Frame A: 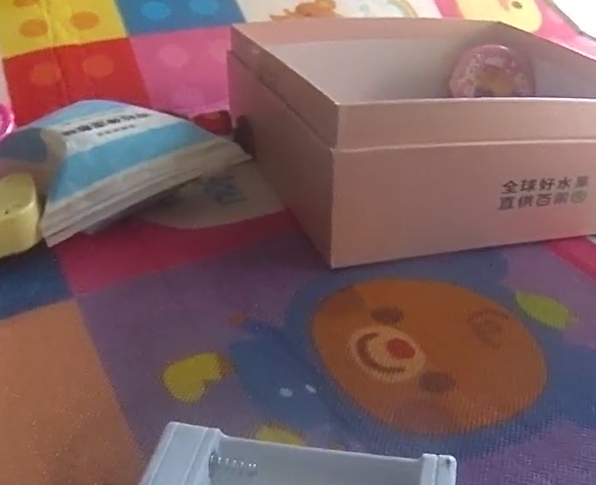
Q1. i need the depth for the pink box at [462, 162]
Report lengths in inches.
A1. It's roughly 9.8 inches from the lens.

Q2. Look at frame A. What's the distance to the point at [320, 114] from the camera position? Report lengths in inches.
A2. Looks like 9.7 inches.

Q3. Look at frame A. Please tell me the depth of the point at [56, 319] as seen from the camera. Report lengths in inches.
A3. Close to 9.1 inches.

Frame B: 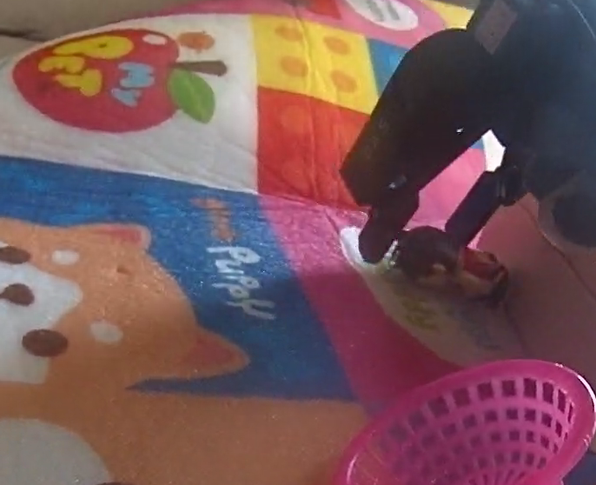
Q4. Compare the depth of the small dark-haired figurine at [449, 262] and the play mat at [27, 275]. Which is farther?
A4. I'd go with the small dark-haired figurine.

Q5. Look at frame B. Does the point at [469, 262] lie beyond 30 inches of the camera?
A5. nope

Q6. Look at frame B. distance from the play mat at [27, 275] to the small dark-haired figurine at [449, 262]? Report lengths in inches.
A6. That's roughly 8.1 inches.

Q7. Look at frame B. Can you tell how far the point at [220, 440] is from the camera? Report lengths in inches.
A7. 7.7 inches.

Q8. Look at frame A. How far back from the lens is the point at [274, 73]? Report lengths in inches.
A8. It's about 11.6 inches away.

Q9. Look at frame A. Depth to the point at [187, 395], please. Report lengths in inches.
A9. Looks like 7.7 inches.

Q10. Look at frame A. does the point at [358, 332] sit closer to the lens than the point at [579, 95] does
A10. yep

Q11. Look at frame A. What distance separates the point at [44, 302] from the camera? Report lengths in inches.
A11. Estimated at 9.5 inches.

